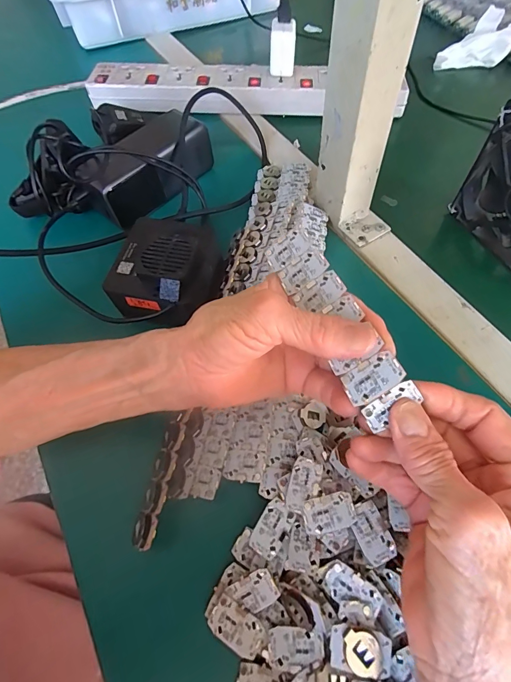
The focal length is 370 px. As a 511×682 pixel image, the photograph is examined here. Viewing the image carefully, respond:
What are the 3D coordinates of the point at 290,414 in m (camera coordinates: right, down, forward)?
(0.025, 0.048, 0.258)

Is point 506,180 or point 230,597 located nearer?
point 230,597

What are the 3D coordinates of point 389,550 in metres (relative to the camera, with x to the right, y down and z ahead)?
(0.074, 0.112, 0.211)

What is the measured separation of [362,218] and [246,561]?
29.4cm

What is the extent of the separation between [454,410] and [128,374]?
174mm

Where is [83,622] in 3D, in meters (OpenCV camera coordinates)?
(-0.134, 0.218, 0.322)

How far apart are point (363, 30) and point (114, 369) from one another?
0.829ft

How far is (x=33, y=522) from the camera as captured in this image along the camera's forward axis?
37.1cm

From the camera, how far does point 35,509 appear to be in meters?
0.384

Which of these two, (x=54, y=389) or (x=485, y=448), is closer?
(x=485, y=448)

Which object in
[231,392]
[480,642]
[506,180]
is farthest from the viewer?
[506,180]

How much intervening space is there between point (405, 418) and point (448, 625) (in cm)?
7.4

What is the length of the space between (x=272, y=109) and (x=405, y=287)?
0.939ft

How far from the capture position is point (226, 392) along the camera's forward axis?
0.212m

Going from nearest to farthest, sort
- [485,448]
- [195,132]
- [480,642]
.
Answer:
[480,642] → [485,448] → [195,132]

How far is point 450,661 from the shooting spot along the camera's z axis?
0.143 m

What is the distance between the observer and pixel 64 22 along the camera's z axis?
52.3 centimetres

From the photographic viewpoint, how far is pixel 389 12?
0.191m

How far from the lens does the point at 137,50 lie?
0.562 meters

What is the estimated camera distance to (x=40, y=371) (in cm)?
23.6

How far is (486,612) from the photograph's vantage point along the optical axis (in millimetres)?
134

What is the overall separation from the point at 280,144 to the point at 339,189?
152mm

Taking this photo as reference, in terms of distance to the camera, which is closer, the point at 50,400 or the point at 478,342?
the point at 50,400
